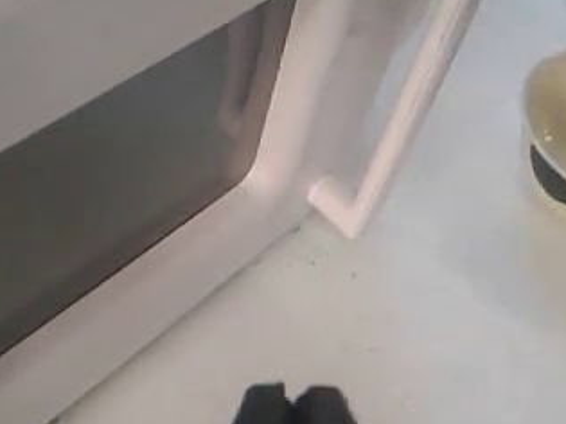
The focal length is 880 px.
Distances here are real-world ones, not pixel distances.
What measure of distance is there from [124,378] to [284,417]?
0.332 m

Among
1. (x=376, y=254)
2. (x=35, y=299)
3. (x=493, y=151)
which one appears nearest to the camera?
(x=35, y=299)

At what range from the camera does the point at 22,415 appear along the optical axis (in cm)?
36.6

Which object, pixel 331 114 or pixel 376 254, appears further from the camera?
pixel 376 254

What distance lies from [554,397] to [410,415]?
0.251 ft

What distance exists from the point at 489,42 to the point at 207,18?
0.424m

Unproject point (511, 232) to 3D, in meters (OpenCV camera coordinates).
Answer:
(0.132, 0.012, 0.513)

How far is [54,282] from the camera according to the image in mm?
328

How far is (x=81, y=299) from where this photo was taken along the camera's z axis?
0.354 meters

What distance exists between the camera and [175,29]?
0.751 ft

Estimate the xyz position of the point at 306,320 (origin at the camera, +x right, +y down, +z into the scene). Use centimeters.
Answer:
(1.2, 5.6, 45.6)

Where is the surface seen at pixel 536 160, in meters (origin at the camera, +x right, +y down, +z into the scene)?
(0.141, -0.029, 0.493)

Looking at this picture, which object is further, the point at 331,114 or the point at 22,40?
the point at 331,114

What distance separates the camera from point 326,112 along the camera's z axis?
37.3 centimetres

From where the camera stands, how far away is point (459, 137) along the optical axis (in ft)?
1.830

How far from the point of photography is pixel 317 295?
0.467 m

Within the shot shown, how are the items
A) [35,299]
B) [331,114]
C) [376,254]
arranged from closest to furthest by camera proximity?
[35,299], [331,114], [376,254]

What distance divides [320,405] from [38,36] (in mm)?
116

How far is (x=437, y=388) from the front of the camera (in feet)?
1.449

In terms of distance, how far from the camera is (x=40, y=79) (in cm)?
19.9

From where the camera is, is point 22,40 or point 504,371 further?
point 504,371

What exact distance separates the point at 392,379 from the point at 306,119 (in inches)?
5.92
